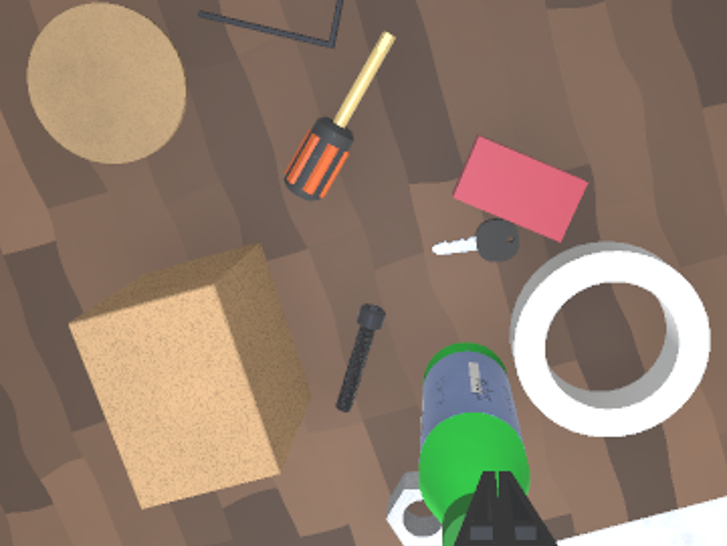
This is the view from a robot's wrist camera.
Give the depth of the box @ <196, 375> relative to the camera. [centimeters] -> 35 centimeters
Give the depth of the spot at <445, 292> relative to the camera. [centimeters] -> 42 centimeters
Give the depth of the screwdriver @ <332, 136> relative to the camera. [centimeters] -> 38 centimeters
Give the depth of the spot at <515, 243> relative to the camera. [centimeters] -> 41 centimeters
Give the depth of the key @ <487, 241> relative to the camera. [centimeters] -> 41 centimeters
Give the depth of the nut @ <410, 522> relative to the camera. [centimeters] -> 45 centimeters
